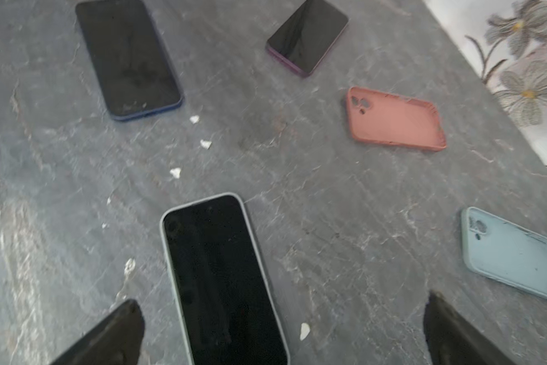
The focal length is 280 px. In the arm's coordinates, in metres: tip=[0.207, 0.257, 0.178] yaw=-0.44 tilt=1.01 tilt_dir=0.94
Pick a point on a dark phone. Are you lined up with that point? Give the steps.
Dark phone: at (302, 41)
Where the gripper would land, going straight down: (220, 321)
Error right in the image ≈ 0.079 m
Error up in the image ≈ 0.320 m
Image right, in the arm's axes = (cos(yaw), sin(yaw)) = (cos(-0.44), sin(-0.44)) = (0.905, -0.426)
Image up, in the arm's axes = (-sin(yaw), cos(yaw)) = (0.426, 0.905)
Move = error right · image right + error up · image up = 0.079 · (0.905, -0.426) + 0.320 · (0.426, 0.905) = (0.208, 0.256) m
Goal = tip + move = (0.207, 0.257) + (0.208, 0.256) = (0.415, 0.513) m
Length of the move = √(0.208² + 0.256²) = 0.330 m
Lined up (within 0.02 m)? 0.330 ≥ 0.02, so no
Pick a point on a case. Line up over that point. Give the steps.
Case: at (511, 254)
Where the gripper would land, going straight down: (220, 321)
Error right in the image ≈ 0.353 m
Error up in the image ≈ 0.068 m
Image right, in the arm's axes = (cos(yaw), sin(yaw)) = (cos(-0.44), sin(-0.44)) = (0.905, -0.426)
Image up, in the arm's axes = (-sin(yaw), cos(yaw)) = (0.426, 0.905)
Move = error right · image right + error up · image up = 0.353 · (0.905, -0.426) + 0.068 · (0.426, 0.905) = (0.348, -0.089) m
Goal = tip + move = (0.207, 0.257) + (0.348, -0.089) = (0.555, 0.168) m
Length of the move = √(0.348² + (-0.089)²) = 0.359 m
Lined up before the move (within 0.02 m)? 0.359 ≥ 0.02, so no
